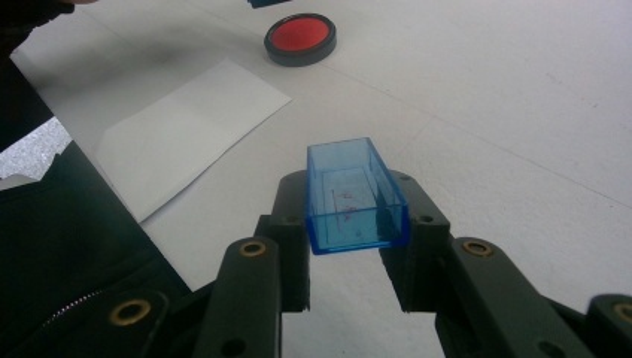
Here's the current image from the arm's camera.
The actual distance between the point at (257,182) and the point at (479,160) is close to 0.150 m.
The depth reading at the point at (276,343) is 0.049 m.
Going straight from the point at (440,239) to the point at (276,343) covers 0.044 m.
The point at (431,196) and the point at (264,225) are 0.150 m apart.
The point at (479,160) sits 0.211 m from the camera.
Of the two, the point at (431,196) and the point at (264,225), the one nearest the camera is the point at (264,225).
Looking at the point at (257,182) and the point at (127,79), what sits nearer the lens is the point at (257,182).
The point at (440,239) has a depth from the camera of 0.074 m.
